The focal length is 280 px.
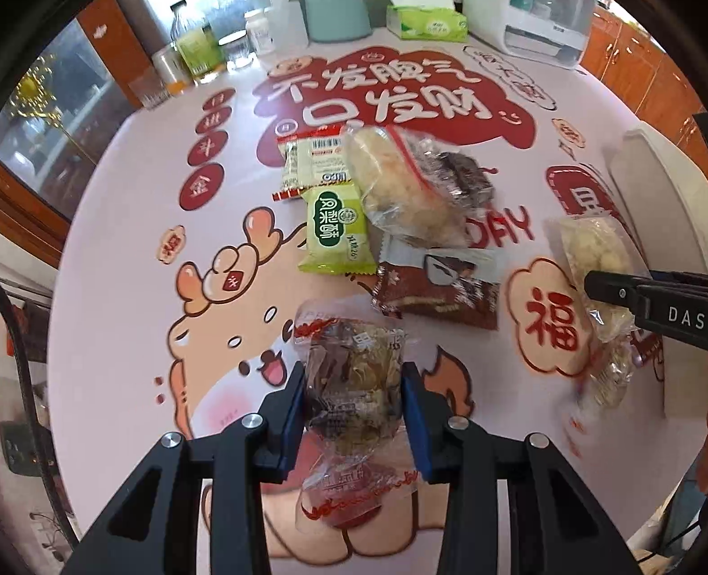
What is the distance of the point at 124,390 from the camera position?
0.166 m

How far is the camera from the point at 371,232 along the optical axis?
18.1cm

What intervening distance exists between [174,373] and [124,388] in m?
0.069

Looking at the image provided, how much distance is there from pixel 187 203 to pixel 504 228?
0.923ft

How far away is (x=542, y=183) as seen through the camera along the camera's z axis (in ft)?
0.651

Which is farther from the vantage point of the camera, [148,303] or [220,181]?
[220,181]

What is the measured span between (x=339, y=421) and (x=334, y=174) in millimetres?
168

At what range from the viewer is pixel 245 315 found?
17.9 centimetres

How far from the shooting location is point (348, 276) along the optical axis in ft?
0.595

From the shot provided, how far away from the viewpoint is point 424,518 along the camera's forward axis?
0.121m

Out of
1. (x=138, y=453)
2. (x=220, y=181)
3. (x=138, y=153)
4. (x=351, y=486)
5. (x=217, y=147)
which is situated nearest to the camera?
(x=351, y=486)

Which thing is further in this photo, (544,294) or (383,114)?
(383,114)

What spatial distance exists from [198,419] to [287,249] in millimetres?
139

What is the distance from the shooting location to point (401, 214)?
15.3cm

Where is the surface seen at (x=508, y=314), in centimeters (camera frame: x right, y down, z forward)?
(10.2, 1.7, 16.2)

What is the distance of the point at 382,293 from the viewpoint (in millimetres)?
168

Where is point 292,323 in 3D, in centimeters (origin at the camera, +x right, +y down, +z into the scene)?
(-4.0, 2.3, 17.3)

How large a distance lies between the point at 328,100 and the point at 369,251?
0.698ft

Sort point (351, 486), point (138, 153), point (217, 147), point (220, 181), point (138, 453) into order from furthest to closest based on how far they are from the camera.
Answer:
point (138, 153)
point (217, 147)
point (220, 181)
point (138, 453)
point (351, 486)

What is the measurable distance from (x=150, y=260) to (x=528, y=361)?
319 mm

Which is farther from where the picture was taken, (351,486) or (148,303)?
(148,303)

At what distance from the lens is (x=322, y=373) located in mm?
92

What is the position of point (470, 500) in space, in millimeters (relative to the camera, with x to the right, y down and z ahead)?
(26, 47, 43)
